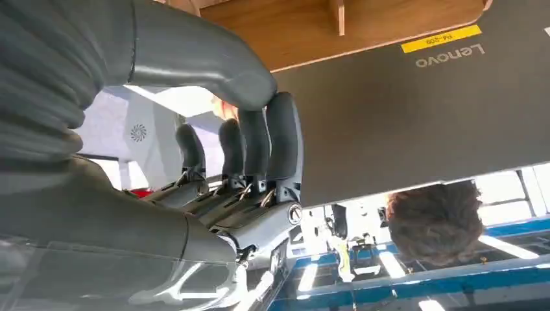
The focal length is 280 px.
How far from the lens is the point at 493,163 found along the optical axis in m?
0.231

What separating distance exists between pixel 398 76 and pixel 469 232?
0.462m

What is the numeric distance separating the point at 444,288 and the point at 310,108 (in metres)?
3.994

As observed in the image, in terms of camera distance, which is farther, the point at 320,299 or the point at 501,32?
the point at 320,299

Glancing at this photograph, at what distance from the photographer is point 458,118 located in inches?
9.84

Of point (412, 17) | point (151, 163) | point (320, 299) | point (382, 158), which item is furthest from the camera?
point (320, 299)

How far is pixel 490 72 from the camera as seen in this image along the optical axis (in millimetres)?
257

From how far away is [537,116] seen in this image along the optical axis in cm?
23.5

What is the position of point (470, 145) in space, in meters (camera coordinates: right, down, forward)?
(0.168, -0.011, 0.240)

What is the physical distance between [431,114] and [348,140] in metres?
0.079

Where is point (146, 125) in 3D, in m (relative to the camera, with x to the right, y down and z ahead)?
(-0.671, -0.168, 1.455)

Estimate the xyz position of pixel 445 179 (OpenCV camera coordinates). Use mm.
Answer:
(144, 18, 235)

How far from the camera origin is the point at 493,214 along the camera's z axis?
431.9 centimetres

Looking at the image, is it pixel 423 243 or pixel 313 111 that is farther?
pixel 423 243

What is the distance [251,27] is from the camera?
0.207 m

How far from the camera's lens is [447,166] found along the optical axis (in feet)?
0.783

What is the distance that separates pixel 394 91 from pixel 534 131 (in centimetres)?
11.6

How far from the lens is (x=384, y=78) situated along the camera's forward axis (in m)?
0.281

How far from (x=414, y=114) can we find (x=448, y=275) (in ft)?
13.144

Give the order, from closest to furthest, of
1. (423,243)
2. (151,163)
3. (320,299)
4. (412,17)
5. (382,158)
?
(412,17), (382,158), (423,243), (151,163), (320,299)

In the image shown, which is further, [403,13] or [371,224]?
[371,224]

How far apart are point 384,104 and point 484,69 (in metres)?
0.096

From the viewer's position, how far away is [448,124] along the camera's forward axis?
0.250 metres
